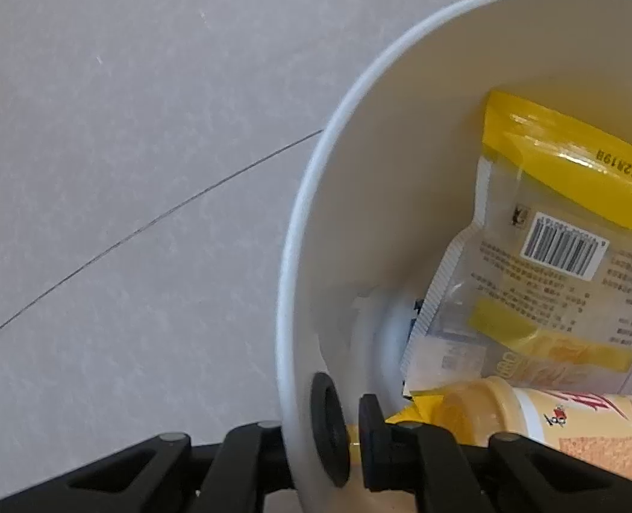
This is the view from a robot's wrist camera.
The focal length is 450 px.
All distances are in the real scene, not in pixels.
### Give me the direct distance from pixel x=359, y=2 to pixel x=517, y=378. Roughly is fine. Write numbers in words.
forty-four centimetres

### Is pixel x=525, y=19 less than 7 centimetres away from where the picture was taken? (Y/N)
N

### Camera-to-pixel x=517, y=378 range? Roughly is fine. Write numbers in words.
nineteen centimetres

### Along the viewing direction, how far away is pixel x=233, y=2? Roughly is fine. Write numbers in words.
forty-seven centimetres

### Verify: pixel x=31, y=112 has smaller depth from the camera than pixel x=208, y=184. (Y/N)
N

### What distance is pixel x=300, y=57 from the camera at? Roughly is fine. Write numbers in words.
forty-four centimetres

